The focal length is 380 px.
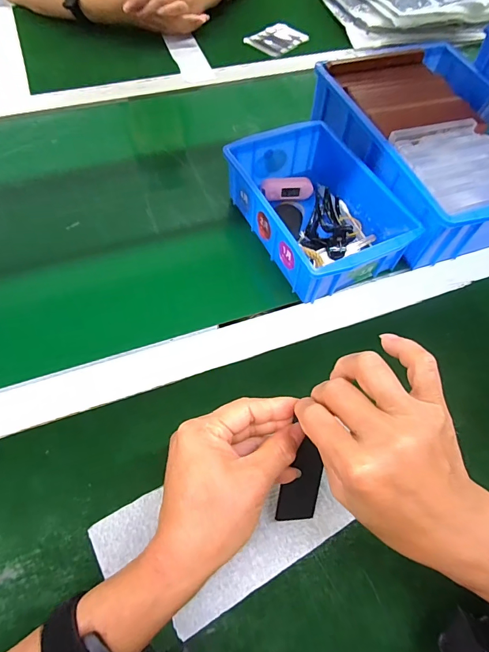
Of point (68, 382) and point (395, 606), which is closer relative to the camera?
point (395, 606)

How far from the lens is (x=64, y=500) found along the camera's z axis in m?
0.294

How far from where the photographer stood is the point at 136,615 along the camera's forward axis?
0.196m

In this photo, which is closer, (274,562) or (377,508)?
(377,508)

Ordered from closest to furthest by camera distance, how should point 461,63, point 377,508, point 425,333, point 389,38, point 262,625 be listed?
point 377,508 → point 262,625 → point 425,333 → point 461,63 → point 389,38

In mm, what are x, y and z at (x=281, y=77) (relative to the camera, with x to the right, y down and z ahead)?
(57, -385, 603)

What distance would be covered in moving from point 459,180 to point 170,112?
0.391m

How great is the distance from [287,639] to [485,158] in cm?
47.9

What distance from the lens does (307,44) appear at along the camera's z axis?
0.658 meters

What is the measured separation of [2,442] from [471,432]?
1.324 feet

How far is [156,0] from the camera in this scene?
0.592m

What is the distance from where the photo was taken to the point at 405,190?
39.9 cm

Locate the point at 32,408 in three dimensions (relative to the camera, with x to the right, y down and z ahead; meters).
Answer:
(-0.184, 0.072, 0.331)

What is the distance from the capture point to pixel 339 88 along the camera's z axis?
0.452 meters

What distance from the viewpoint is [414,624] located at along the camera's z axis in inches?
10.37

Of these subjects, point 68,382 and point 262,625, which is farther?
point 68,382

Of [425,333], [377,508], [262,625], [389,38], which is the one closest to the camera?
[377,508]

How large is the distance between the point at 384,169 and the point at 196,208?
0.216m

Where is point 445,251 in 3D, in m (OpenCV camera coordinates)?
(0.217, -0.080, 0.413)

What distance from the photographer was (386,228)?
419 millimetres

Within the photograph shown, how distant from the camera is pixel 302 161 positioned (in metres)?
0.488

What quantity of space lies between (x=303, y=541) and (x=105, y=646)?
0.150 meters

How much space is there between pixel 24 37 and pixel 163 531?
76.6 cm
